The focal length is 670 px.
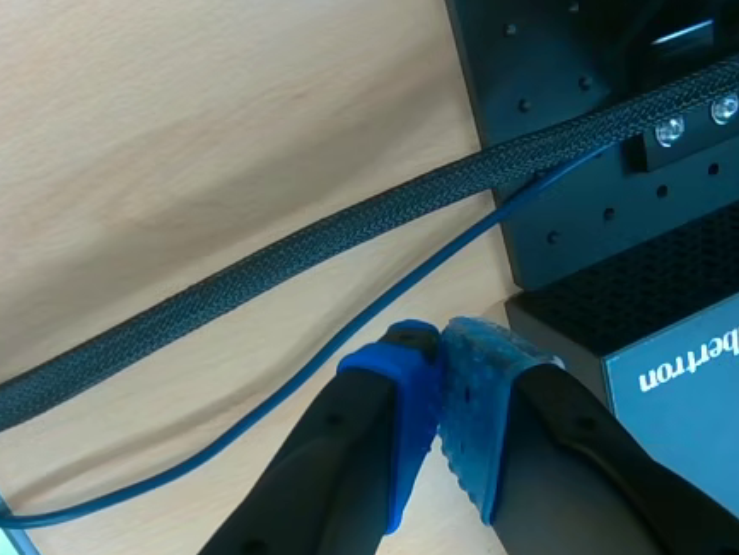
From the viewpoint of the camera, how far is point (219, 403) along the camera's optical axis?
278 mm

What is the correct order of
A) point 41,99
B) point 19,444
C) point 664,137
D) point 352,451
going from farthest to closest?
point 664,137, point 19,444, point 41,99, point 352,451

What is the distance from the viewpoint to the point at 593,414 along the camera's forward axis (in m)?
0.091

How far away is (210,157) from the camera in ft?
0.832

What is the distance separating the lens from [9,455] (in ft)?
0.843

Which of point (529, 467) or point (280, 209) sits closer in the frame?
point (529, 467)

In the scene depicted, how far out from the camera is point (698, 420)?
260 mm

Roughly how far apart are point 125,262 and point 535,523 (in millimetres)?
200

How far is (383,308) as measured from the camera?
0.287 meters

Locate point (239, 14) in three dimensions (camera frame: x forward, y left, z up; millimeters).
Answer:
(245, 46, 93)

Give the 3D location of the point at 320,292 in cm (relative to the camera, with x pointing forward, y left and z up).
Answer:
(27.9, 2.0, -0.7)

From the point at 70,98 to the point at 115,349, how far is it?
3.44 inches

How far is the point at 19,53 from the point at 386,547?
0.259 metres

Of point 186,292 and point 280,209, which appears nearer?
point 186,292

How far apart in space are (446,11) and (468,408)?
0.197m

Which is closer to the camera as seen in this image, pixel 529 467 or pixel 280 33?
pixel 529 467

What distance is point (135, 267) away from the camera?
0.835 feet

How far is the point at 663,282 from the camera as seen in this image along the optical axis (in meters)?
0.273

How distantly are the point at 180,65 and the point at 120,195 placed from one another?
0.051 meters

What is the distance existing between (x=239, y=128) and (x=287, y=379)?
0.342 feet

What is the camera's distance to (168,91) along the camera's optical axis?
24.4cm

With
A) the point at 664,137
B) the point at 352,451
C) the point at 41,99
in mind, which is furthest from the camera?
the point at 664,137

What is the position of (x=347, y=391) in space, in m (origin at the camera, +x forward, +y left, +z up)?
(0.100, 0.003, -0.017)
